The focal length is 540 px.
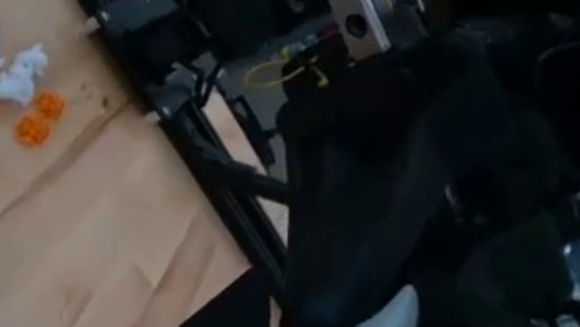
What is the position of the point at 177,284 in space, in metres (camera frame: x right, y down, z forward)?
(-0.108, 0.118, 0.511)

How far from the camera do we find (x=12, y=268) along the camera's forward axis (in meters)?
0.353

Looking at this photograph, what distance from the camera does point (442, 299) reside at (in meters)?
0.086

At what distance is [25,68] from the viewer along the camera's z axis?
0.426 m

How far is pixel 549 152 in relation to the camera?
0.538ft

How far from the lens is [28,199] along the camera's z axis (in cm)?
38.9

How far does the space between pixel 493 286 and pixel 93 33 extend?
48.8 cm

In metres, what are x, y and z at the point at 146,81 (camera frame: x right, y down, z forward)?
(-0.148, -0.084, 0.560)

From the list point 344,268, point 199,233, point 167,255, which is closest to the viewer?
point 344,268

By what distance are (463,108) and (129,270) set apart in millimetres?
385

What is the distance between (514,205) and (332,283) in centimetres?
8.3

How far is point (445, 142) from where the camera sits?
135 millimetres

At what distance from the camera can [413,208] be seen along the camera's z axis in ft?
0.408

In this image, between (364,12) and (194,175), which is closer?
(364,12)

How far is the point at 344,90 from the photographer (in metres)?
0.146

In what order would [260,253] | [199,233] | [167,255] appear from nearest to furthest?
[167,255] → [199,233] → [260,253]

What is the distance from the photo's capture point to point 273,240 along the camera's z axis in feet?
2.268

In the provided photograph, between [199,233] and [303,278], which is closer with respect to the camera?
[303,278]

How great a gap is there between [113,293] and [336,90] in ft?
1.133

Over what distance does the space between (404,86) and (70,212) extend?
1.152 feet

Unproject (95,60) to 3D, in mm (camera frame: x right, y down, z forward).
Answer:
(-187, -99, 523)

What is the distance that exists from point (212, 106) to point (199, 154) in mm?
117

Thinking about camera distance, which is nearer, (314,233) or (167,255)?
(314,233)
